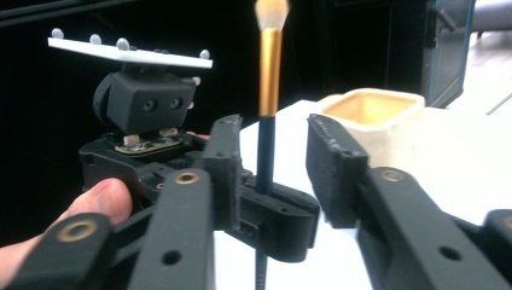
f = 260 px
From where the picture was taken, the cream square cup is about 29.2 cm away.
Relative to the camera, the gold ferrule sits at a depth of 8.9 cm.
The overall length of the gold ferrule works out to 2.9 cm.
